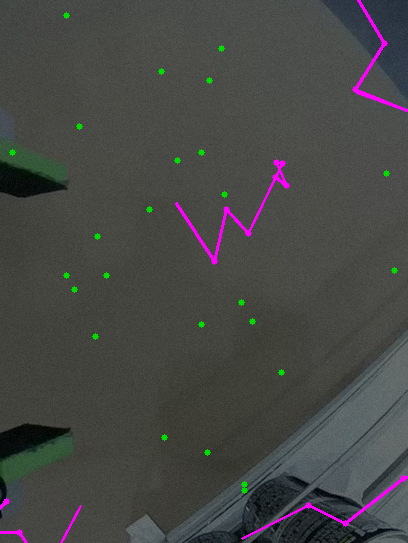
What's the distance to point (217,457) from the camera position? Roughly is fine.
around 25 centimeters
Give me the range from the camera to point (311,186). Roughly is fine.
around 30 centimeters
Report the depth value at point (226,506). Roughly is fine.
around 24 centimeters
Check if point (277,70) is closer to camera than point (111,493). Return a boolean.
false
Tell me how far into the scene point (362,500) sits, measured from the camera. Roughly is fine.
around 26 centimeters
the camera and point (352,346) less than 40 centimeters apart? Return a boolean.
true
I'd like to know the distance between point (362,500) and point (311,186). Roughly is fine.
around 22 centimeters
